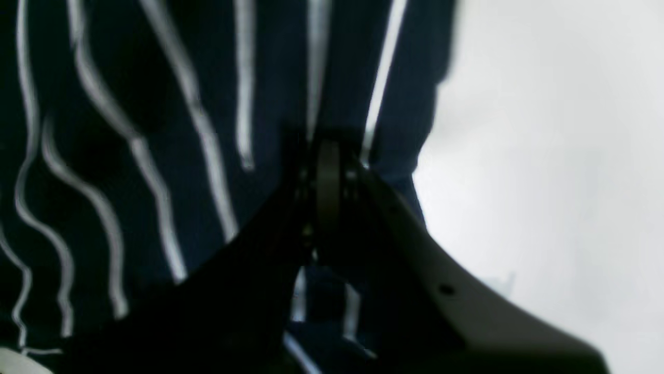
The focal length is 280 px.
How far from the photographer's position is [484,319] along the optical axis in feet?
0.168
